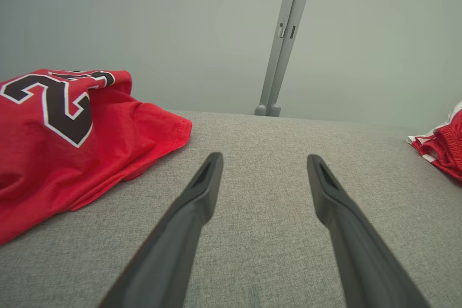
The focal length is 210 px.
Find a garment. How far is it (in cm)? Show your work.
Position in the image: (74, 137)
Edge pixels: (34, 71), (93, 200)
Apparent size = √((93 - 34)² + (200 - 71)²) = 142 px
Real size ≈ 11.4 cm
Distance from the camera = focal length · real size / apparent size = 210 · 11.4 / 142 = 16.9 cm
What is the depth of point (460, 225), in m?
0.256
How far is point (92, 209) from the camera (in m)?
0.171
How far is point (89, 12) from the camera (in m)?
0.402
